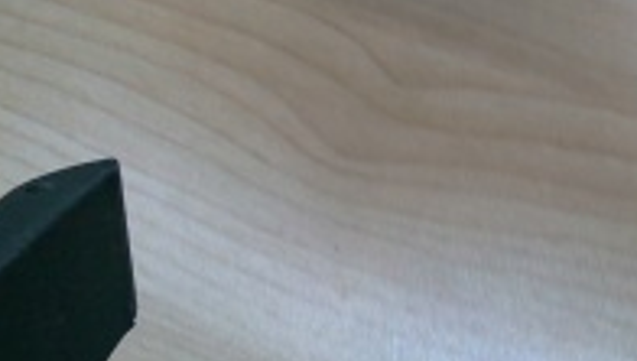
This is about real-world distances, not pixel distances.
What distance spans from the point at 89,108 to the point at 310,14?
62 mm

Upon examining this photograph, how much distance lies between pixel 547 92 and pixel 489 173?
29 millimetres

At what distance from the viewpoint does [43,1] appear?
20.5 cm

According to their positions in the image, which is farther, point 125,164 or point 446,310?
point 125,164

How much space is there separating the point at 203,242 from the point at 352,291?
0.035m

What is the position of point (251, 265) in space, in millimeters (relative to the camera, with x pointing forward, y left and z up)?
(155, 14, -18)

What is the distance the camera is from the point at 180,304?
0.152 metres

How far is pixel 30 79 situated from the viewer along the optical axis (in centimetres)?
19.0

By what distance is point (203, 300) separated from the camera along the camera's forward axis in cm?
15.2

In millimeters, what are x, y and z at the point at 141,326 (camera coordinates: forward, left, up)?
(151, 36, -30)

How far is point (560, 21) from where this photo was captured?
182 millimetres

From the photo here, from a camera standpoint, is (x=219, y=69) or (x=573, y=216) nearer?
(x=573, y=216)

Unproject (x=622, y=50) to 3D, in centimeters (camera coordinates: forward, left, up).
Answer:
(17.5, -7.9, 3.4)

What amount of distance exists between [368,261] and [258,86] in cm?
5.6

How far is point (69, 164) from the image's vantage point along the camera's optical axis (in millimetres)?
174

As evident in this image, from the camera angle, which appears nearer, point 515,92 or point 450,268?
point 450,268

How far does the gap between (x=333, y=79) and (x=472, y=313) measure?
0.229ft

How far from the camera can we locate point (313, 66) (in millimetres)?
182

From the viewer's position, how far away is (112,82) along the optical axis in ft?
0.612

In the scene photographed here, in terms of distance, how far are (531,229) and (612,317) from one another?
0.082 feet

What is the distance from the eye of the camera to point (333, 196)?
16.1cm
